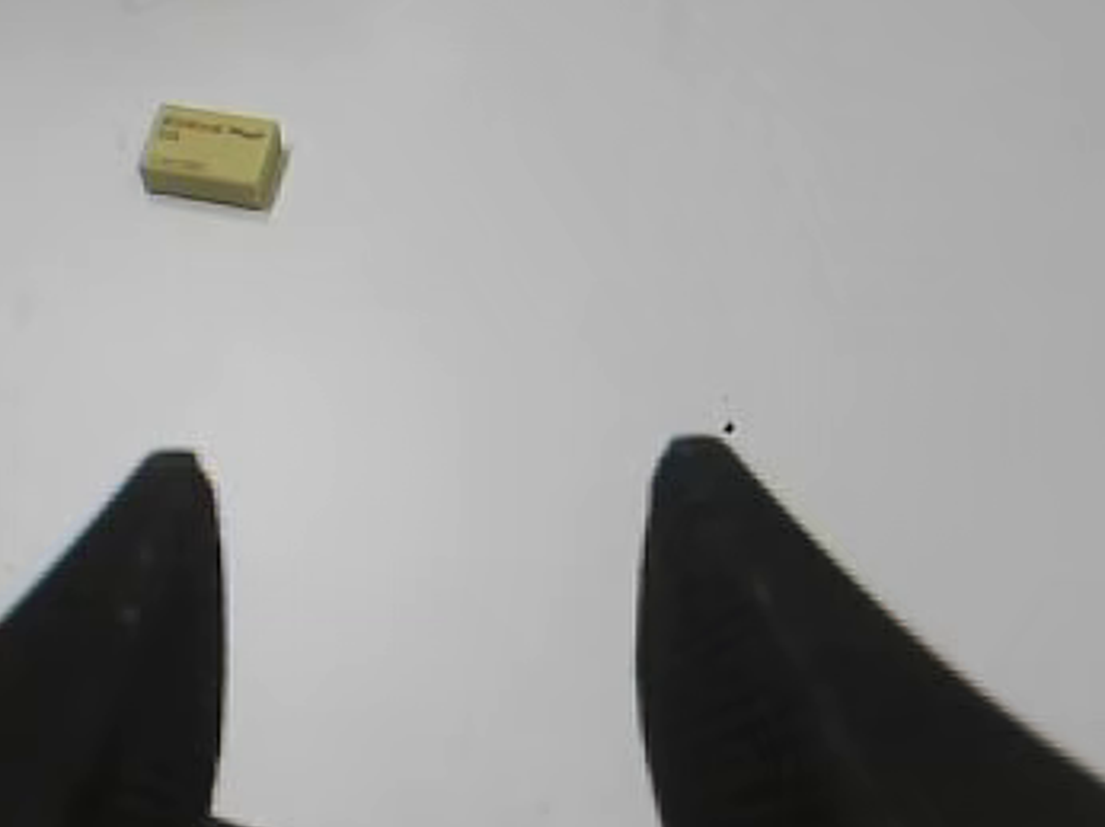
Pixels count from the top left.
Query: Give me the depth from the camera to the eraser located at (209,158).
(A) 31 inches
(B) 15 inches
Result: B
